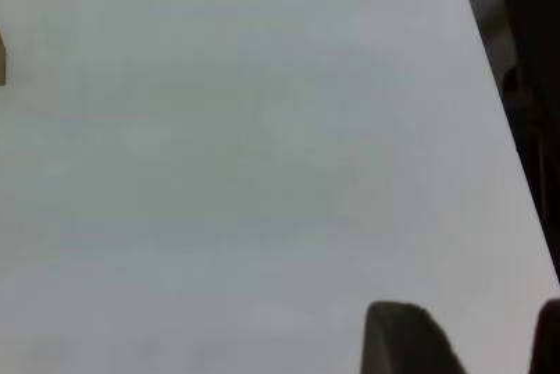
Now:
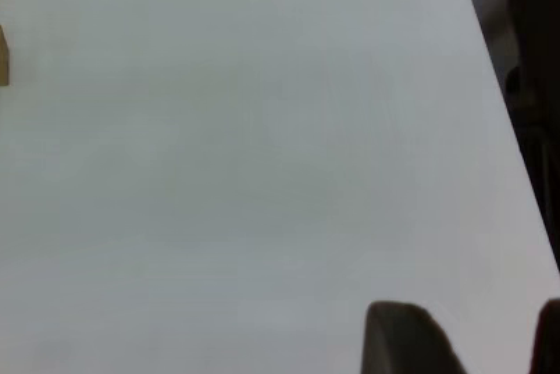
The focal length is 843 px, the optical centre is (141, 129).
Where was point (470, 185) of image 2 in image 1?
[468, 186]
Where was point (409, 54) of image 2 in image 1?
[407, 55]
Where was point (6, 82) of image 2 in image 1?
[2, 82]
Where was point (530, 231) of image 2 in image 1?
[527, 232]
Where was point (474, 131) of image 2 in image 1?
[472, 132]
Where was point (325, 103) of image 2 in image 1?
[323, 103]
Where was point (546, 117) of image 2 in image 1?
[544, 117]
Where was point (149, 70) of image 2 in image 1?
[146, 70]
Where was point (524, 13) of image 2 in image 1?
[522, 13]
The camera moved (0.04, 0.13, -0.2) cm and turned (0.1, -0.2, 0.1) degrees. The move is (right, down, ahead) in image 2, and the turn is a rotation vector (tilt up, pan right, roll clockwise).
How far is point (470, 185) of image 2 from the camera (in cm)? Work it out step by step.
Same point in image 1: (468, 186)
Lens distortion: small
Corrected for the turn = (468, 186) rotated by (-0.1, 0.2, -0.1) degrees = (472, 187)
Shift in x = 472 - 470 = 2 px, too small to triangulate
Depth by eye ~ 50.8 cm
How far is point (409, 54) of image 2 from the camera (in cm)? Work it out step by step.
Same point in image 1: (407, 55)
Lens distortion: small
Corrected for the turn = (407, 55) rotated by (-0.1, 0.2, -0.1) degrees = (410, 56)
Shift in y = 56 - 54 = 2 px, too small to triangulate
Depth by eye ~ 55.5 cm
